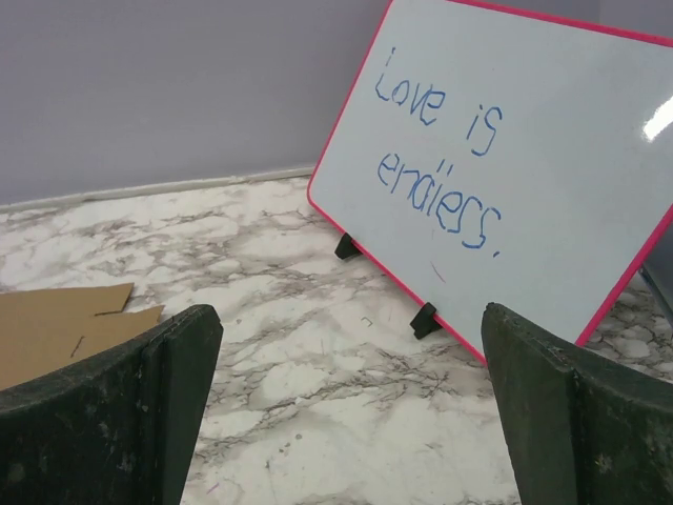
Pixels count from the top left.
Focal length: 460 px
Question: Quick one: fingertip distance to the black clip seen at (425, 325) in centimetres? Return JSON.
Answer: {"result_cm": 32.9}

